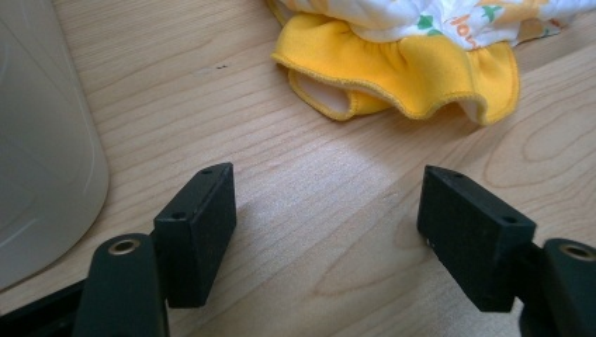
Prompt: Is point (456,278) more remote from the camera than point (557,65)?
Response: no

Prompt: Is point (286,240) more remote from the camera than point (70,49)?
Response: no

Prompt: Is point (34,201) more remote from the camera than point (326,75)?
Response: no

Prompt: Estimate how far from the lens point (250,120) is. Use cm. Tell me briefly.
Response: Somewhere near 12.8 cm.

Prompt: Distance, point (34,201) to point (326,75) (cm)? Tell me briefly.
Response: It comes to 10.2 cm.

